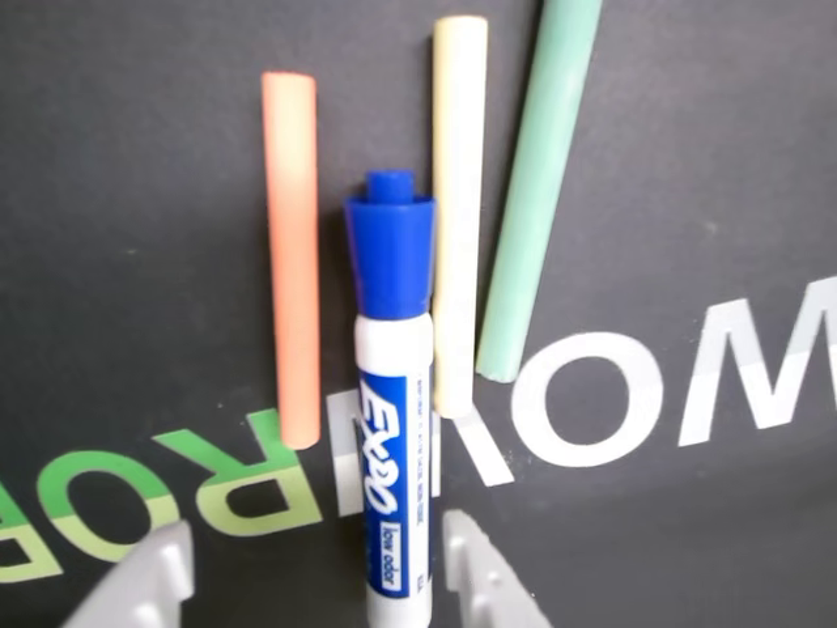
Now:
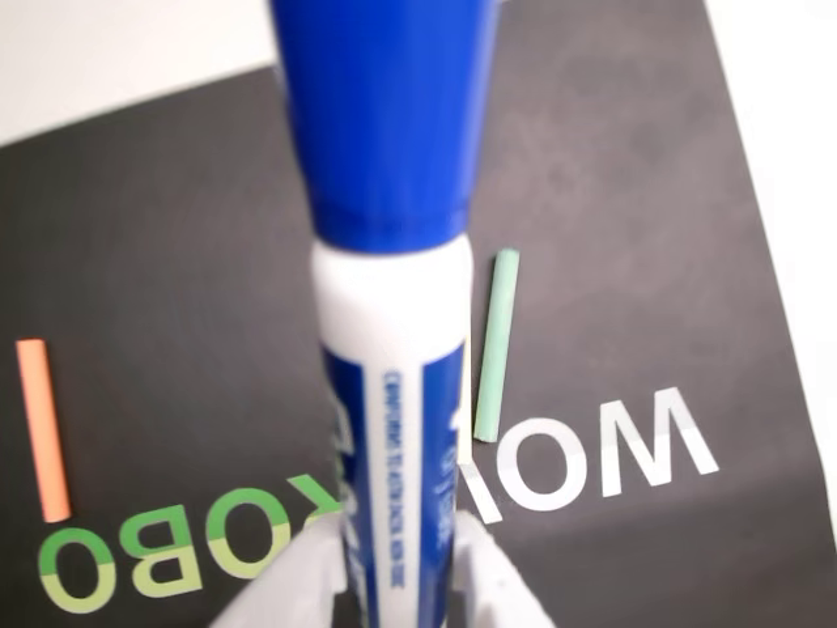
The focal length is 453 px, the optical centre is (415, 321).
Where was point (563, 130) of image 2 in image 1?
out of view
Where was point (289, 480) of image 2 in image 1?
[157, 439]
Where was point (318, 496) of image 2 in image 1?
[211, 458]
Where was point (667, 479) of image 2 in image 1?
[786, 419]
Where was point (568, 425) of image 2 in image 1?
[643, 343]
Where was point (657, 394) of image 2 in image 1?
[811, 287]
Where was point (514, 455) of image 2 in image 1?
[542, 392]
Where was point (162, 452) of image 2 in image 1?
out of view
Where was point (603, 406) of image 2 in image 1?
[713, 309]
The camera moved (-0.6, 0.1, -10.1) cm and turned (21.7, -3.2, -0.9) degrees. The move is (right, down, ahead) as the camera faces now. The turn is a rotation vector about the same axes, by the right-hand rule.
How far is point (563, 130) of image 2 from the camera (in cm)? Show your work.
Same point in image 1: out of view, so can't triangulate
Depth by eye ≈ 19.7 cm
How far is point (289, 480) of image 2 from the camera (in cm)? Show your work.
Same point in image 1: (157, 439)
Lens distortion: small
With the camera's turn undone = (157, 439) rotated by (-21.7, 3.2, 0.9) degrees = (140, 640)
Disparity in y = 640 − 480 = 160 px
Pixels from centre = 640 − 321 = 319 px
Depth = (focal length × move down − pixels from centre × move ahead) / disparity = (453 × 0.1 − 319 × (-10.1)) / 160 = (45.3 − (-3221.9)) / 160 = 3267.2 / 160 = 20.4 cm
